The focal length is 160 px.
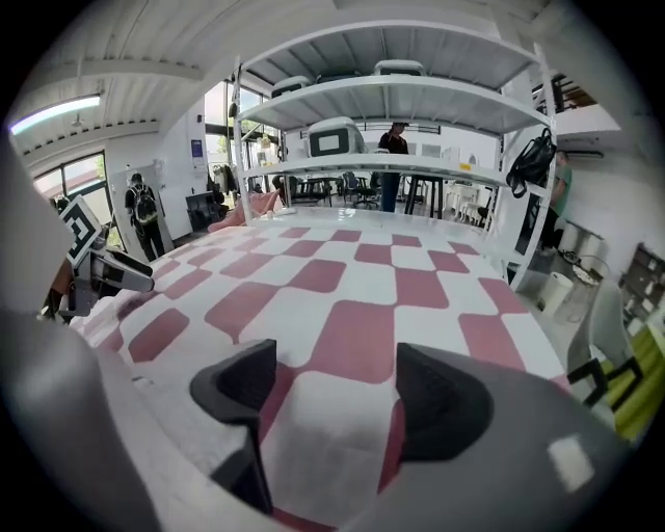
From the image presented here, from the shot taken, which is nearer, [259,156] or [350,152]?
[350,152]

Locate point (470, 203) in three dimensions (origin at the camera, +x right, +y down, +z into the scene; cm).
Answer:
(287.6, -131.9, 253.4)

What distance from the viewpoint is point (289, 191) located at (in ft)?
5.025

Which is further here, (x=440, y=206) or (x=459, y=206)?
(x=459, y=206)

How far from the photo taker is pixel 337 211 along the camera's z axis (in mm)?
1257

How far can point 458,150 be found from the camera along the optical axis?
3.088m

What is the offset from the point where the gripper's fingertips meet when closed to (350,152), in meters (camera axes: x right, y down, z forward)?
(0.109, -0.696, 0.663)

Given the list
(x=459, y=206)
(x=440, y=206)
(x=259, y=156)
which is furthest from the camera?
(x=459, y=206)

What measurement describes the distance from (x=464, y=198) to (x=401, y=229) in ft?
10.837

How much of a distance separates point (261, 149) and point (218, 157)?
14.389 ft

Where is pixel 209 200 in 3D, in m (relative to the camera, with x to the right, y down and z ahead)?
(-3.122, -1.676, 3.208)

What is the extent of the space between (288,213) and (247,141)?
5573 millimetres

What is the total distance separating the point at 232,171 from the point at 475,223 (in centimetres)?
637.3

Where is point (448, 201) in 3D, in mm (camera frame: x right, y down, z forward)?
(3333, -1876, 3739)

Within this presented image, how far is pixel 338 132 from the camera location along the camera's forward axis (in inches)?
28.70

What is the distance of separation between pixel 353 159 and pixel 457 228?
0.926 meters

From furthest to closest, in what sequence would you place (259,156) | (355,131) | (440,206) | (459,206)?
(459,206), (440,206), (259,156), (355,131)

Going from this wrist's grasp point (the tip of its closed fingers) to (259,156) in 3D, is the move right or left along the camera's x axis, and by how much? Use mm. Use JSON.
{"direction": "left", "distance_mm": 514}

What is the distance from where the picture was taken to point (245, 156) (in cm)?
434.5

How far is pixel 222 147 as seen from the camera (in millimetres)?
3411

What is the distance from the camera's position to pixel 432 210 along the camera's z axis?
2121 mm

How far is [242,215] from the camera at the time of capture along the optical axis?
180.1cm

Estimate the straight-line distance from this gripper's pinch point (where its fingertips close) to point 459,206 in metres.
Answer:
4.186

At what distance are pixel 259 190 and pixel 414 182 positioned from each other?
4.601 meters

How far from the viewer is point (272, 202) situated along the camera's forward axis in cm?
160.2
